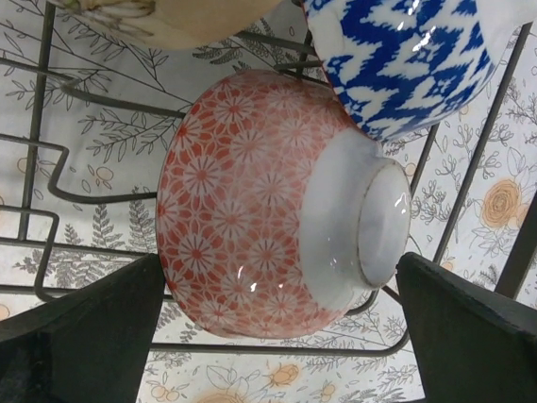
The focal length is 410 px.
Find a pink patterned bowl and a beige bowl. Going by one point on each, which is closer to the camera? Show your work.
Pink patterned bowl: at (282, 203), depth: about 12.8 cm
Beige bowl: at (174, 14), depth: about 10.7 cm
Comparison: 10.7 < 12.8
Closer to the camera: beige bowl
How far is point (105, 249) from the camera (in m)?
0.217
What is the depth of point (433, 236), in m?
0.301
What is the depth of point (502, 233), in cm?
32.7
